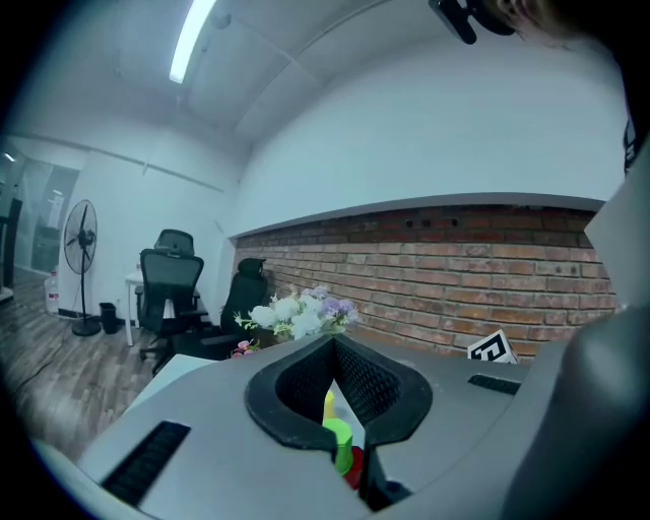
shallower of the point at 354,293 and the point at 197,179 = the point at 354,293
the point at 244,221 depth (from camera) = 161 cm
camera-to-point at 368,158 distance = 68 cm
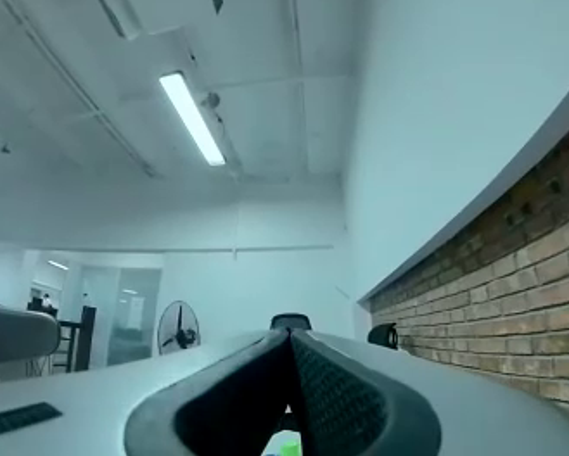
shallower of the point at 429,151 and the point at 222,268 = the point at 429,151
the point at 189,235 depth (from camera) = 353 cm
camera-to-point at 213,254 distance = 339 cm
